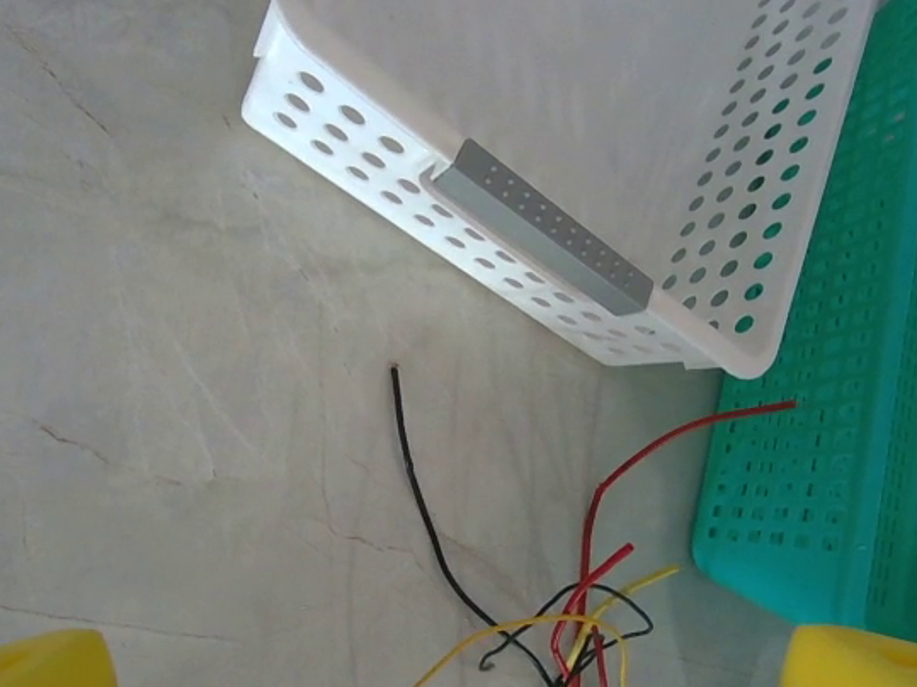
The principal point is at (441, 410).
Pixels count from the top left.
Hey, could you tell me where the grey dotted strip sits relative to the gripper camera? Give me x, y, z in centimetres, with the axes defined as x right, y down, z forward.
(1.1, -6.4, 18.7)
